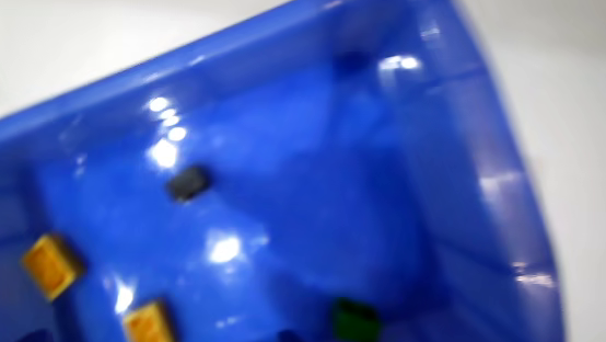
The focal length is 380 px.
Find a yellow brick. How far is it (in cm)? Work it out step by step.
Pixel: (55, 268)
Edges: (35, 244), (68, 286)
Span in the image = sqrt((68 - 35)**2 + (286 - 244)**2) = 53 px
Physical span ~ 2.6 cm
Depth = focal length * physical span / span in the image = 380 * 2.6 / 53 = 18.6 cm
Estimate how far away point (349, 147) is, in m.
0.18
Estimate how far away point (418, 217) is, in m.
0.17
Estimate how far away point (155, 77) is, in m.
0.13
